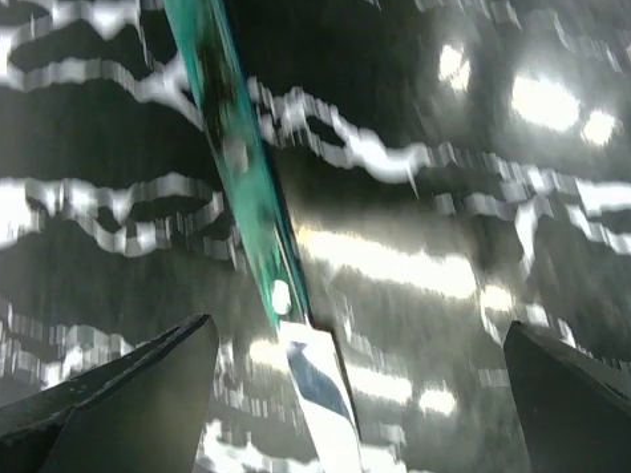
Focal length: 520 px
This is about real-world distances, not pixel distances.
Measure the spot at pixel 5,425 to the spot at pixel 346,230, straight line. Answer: 0.102 metres
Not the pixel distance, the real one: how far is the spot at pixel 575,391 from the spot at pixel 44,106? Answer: 0.152 metres
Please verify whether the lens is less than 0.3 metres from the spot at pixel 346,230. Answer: yes
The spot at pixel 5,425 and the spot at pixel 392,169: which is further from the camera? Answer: the spot at pixel 392,169
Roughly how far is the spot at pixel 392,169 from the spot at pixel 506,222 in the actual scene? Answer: 0.039 metres
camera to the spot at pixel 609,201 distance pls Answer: 0.147 metres
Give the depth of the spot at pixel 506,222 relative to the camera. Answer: 0.154 metres
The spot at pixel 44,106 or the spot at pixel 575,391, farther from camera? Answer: the spot at pixel 44,106
